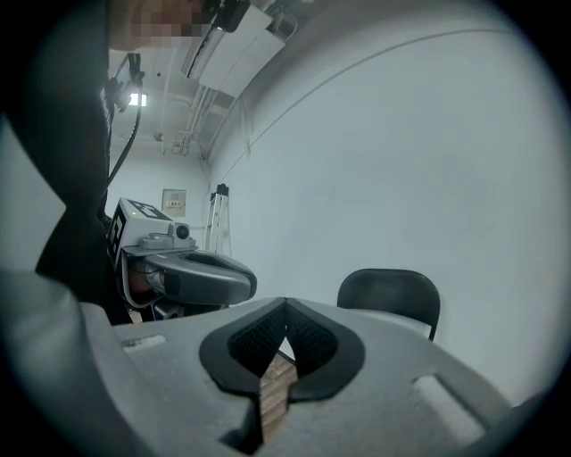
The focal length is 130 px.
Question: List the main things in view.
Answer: Gripper jaws, another handheld device, chair, ladder, person, wall-mounted unit

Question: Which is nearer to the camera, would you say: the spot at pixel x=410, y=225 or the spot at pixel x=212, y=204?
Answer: spot at pixel x=410, y=225

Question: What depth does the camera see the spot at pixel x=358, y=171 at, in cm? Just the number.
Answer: 53.7

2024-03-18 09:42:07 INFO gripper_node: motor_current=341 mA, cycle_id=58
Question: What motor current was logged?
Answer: The logged motor current was 341 mA.

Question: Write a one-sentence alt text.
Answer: A fisheye view over a gripper's dark jaws shows a pale-walled room with a person at the left and a black chair.

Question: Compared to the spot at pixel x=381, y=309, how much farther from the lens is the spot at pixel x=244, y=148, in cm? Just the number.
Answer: 90.3

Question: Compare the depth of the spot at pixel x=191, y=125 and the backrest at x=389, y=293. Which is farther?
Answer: spot at pixel x=191, y=125

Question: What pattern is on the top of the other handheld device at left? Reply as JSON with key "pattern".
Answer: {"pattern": "black and white blocky marker"}

